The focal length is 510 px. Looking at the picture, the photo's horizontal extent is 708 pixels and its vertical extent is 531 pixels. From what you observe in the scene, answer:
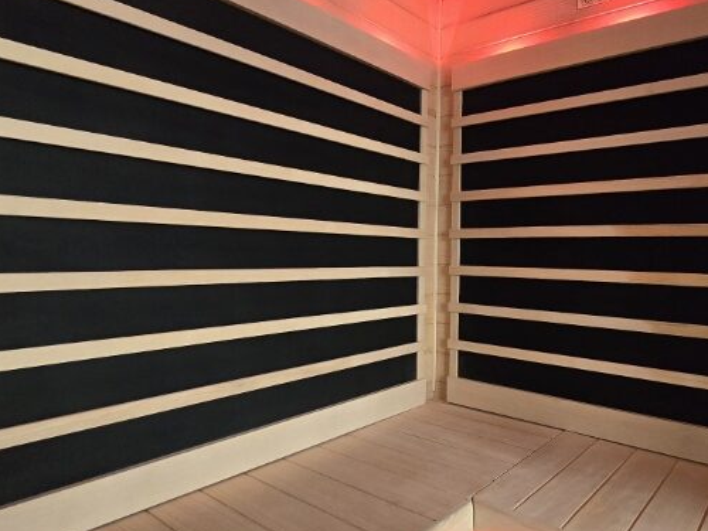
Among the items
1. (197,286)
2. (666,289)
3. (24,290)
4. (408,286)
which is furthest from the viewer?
(408,286)

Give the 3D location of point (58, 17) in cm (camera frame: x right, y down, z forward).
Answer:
(-65, -54, 111)

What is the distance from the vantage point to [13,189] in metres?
1.06

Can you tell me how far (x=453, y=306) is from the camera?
7.08 ft

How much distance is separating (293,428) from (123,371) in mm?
584

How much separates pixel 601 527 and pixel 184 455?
1.05 meters

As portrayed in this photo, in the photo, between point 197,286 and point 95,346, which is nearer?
point 95,346

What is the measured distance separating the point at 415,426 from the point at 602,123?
1.28 metres

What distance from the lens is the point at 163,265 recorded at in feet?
4.27

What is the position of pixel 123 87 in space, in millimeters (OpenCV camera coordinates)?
(-545, -423, 1199)

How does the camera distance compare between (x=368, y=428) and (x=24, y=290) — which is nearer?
(x=24, y=290)

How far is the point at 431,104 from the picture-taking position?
2208 millimetres

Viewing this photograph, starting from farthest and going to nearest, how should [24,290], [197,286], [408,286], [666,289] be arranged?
[408,286], [666,289], [197,286], [24,290]

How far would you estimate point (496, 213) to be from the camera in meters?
2.05

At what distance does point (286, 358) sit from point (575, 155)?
1.26 meters

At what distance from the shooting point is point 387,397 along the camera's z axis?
1981mm

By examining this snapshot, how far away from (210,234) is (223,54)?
500 millimetres

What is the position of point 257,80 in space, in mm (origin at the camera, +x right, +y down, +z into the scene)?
(-288, -553, 1504)

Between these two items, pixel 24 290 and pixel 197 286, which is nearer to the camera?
pixel 24 290

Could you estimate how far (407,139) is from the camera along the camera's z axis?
6.90ft

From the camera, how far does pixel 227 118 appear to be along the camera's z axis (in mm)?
1432

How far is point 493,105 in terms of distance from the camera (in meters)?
2.06

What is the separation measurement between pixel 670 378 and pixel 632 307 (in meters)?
0.25
